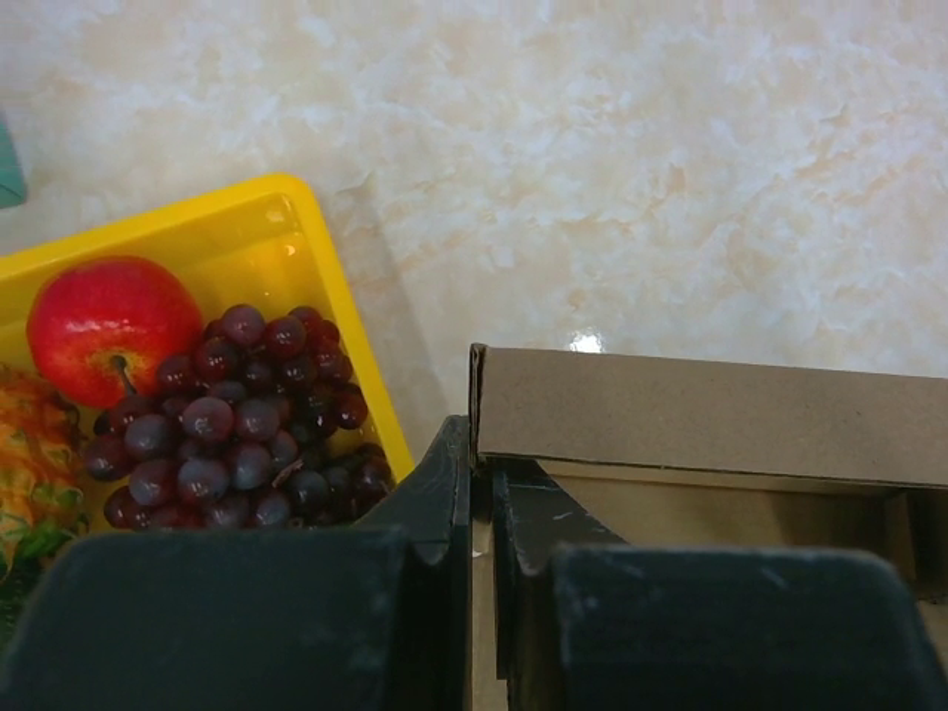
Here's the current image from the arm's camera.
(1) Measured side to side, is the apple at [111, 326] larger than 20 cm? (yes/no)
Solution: no
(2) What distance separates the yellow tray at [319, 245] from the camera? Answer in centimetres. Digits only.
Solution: 30.3
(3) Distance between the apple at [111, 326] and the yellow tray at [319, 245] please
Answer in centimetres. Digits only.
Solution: 10.4
